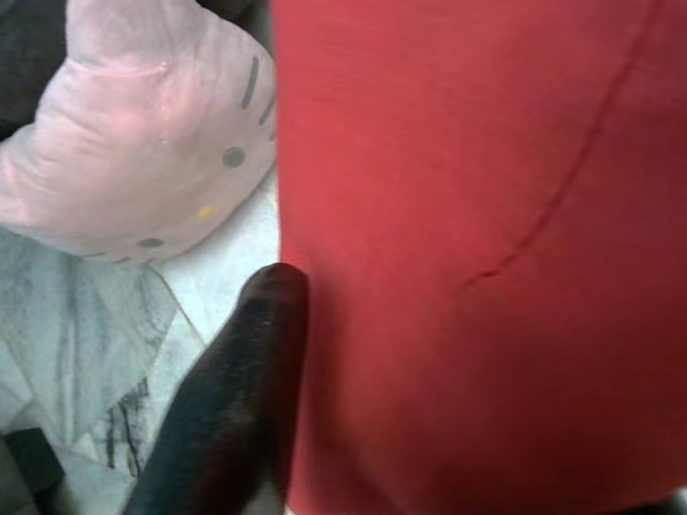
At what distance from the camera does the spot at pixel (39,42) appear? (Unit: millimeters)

I'd say 444 mm.

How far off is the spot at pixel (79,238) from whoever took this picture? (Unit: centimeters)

Its depth is about 57.5 cm.

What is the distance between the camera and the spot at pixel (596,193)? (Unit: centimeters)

The camera is 7.2 cm from the spot at pixel (596,193).

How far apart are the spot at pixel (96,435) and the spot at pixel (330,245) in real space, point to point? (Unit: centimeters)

It comes to 96.0 cm.

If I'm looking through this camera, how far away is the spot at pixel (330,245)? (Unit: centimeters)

The camera is 8.8 cm from the spot at pixel (330,245).

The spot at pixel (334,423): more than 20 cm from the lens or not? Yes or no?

no

